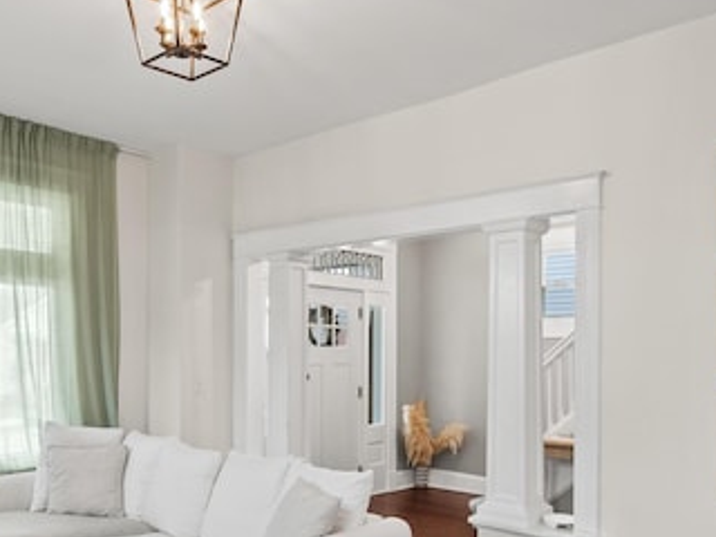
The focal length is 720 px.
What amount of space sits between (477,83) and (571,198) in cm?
85

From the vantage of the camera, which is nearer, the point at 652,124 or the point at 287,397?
the point at 652,124

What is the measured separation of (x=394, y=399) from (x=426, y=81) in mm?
3945

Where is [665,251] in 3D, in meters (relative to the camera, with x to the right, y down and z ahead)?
(1.36, -0.06, 3.24)

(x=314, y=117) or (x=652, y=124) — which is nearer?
(x=652, y=124)

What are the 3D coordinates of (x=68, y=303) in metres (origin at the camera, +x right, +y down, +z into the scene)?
(-1.89, 0.23, 4.60)

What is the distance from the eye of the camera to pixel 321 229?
15.4 feet

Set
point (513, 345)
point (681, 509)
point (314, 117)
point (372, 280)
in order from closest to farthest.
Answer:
point (681, 509), point (513, 345), point (314, 117), point (372, 280)

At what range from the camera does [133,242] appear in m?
5.10

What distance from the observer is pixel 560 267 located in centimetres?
712

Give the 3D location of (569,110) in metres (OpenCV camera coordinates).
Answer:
(1.02, -0.75, 3.60)

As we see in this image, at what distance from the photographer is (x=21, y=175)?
449 centimetres

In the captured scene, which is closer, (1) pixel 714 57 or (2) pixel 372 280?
(1) pixel 714 57

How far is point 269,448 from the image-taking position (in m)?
5.01

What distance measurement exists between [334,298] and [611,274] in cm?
368

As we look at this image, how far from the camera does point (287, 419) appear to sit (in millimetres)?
4996

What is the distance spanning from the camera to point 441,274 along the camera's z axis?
7513 mm

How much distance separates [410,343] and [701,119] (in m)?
4.62

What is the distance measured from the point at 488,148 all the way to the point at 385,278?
11.2ft

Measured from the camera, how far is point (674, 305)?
3187mm

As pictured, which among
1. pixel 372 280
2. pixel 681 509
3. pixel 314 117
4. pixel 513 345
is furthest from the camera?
pixel 372 280

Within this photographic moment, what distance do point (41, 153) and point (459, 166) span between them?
2.65 metres

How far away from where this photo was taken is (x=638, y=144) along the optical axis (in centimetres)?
337
